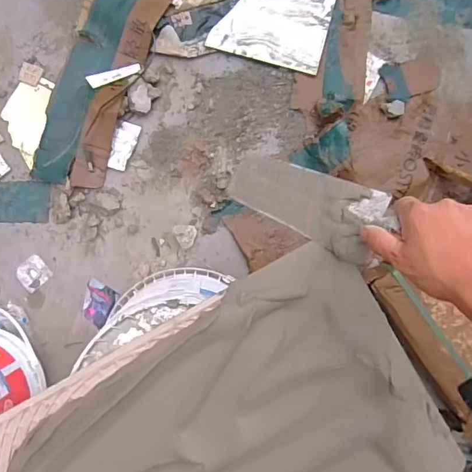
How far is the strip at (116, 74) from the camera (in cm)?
97.4
